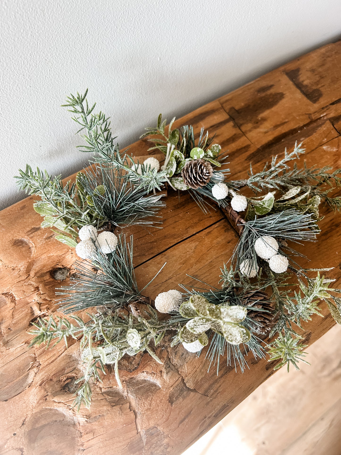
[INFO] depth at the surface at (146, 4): 38.3 cm.
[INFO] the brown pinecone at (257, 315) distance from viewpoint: 35.0 cm.
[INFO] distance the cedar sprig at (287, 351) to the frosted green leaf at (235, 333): 4.4 cm.
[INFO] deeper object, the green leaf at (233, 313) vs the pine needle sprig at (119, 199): The pine needle sprig.
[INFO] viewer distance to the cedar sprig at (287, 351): 31.1 cm.
